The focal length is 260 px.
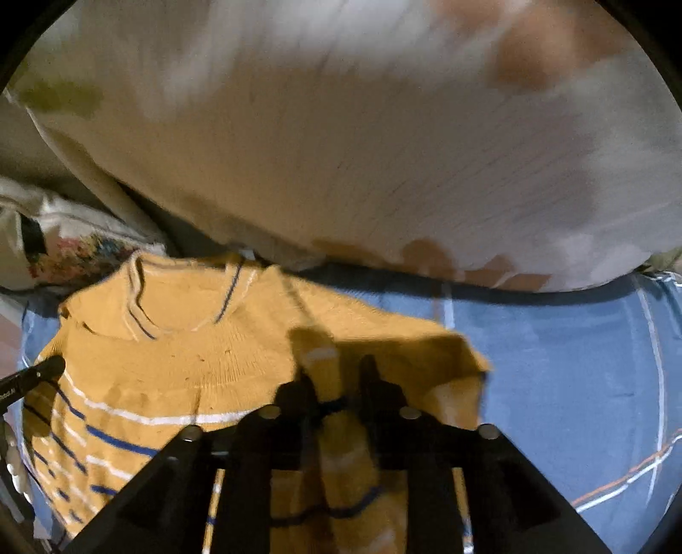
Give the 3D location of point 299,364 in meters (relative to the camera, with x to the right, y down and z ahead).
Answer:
(-0.018, 0.036, 0.127)

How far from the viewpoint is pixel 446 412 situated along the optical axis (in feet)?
0.36

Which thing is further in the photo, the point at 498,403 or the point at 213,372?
the point at 213,372

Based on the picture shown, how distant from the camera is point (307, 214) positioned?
0.307ft

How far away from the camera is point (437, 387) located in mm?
116

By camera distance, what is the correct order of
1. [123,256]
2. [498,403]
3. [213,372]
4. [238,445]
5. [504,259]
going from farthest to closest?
[123,256] > [213,372] > [498,403] > [504,259] > [238,445]

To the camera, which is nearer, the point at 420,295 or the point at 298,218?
the point at 298,218

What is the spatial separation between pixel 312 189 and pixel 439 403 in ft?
0.36

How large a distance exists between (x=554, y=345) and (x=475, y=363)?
63 millimetres

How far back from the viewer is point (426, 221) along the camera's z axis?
77 millimetres

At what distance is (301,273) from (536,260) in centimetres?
12.8

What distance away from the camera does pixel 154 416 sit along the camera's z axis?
127mm

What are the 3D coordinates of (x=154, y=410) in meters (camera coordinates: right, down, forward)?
(-0.119, 0.078, 0.129)

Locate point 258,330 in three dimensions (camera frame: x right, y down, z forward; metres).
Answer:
(-0.043, 0.021, 0.141)

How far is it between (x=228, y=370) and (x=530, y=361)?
174 mm

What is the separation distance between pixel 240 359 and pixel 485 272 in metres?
0.13

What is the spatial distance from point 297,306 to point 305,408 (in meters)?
0.07

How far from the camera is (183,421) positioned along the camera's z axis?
123 millimetres

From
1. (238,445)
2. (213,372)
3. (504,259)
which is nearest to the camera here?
(238,445)

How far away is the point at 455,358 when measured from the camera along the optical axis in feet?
0.40

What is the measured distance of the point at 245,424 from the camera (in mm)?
72

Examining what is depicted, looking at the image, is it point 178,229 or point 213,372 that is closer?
point 213,372

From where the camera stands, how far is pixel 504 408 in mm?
110
